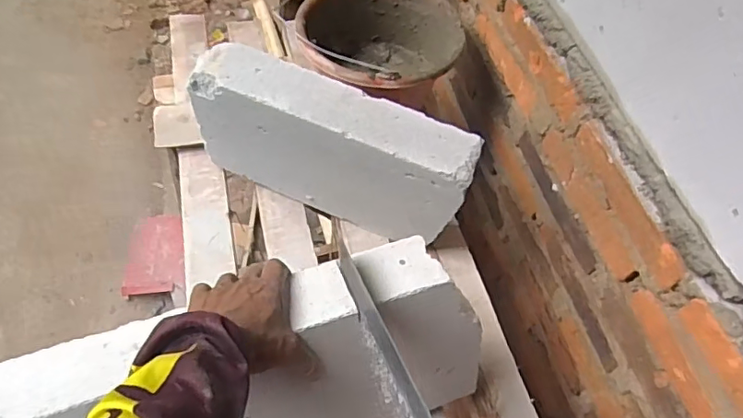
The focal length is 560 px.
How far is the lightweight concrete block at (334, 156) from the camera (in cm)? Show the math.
Endpoints: (187, 89), (464, 199)
Actual size ≈ 39.8 cm
Size in the image = √((464 − 187)² + (199 − 89)²) = 298 px
Depth = focal length × actual size ÷ size in the image = 560 × 39.8 ÷ 298 = 74.8 cm
